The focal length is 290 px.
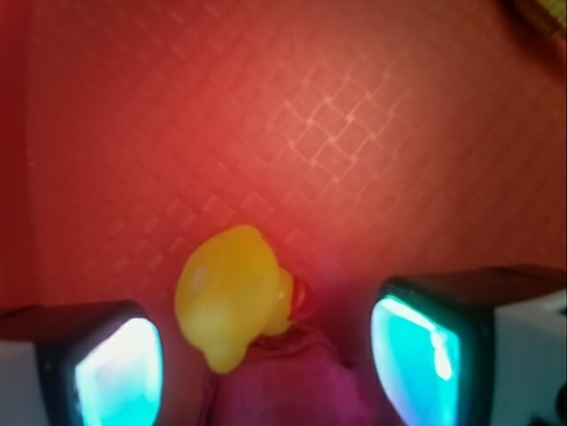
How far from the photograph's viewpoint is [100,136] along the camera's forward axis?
90 millimetres

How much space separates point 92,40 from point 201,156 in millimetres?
53

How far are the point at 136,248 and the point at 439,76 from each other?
0.106 meters

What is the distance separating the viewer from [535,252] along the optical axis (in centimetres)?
8.3

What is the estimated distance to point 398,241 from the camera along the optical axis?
0.283ft

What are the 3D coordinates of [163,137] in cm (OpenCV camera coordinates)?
(-3.3, -2.5, 8.9)

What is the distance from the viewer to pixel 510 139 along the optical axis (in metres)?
0.083

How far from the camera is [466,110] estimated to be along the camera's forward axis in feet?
0.274

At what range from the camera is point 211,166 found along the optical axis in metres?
0.089

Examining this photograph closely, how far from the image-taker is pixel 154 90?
0.290 ft

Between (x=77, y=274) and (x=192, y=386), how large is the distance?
5.1 centimetres

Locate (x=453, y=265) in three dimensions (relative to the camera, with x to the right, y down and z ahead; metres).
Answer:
(0.055, 0.015, 0.085)

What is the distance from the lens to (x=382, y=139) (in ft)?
0.281

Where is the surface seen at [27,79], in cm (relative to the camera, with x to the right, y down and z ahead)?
(-8.2, -4.7, 9.1)

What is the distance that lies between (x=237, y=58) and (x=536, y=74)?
0.094 metres

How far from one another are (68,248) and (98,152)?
0.107 feet

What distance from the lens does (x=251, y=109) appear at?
0.087 m
